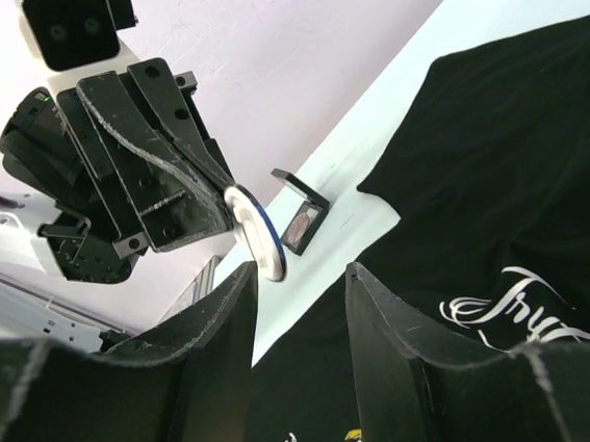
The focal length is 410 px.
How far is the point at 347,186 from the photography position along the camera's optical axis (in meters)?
0.520

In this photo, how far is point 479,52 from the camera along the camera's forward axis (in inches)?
16.37

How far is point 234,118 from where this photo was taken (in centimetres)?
70.0

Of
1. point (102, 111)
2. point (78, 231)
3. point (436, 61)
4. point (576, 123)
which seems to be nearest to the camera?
point (102, 111)

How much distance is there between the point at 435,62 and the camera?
477 millimetres

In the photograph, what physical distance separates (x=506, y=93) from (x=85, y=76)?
320 millimetres

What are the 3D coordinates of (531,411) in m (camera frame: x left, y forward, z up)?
(-0.020, 0.033, -0.016)

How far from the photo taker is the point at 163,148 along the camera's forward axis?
19.2cm

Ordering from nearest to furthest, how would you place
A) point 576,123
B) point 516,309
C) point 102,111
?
point 102,111 < point 516,309 < point 576,123

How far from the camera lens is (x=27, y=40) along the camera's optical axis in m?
0.225

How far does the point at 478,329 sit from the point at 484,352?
0.205 m

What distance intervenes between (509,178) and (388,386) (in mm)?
270

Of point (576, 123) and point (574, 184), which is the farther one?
point (576, 123)

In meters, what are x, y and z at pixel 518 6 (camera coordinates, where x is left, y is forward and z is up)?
(-0.236, 0.420, 0.226)

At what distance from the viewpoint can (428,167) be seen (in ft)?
1.255

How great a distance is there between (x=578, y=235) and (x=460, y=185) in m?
0.117

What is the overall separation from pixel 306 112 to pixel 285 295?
35.0cm

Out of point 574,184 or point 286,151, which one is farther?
point 286,151

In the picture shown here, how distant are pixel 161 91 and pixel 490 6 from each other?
1.420 ft

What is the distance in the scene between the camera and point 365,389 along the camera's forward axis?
0.319 feet

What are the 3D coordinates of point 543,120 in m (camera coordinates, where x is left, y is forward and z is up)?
(-0.183, 0.293, 0.074)

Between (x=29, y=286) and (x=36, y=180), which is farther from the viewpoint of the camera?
(x=29, y=286)

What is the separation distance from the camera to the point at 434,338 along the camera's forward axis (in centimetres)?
7.7
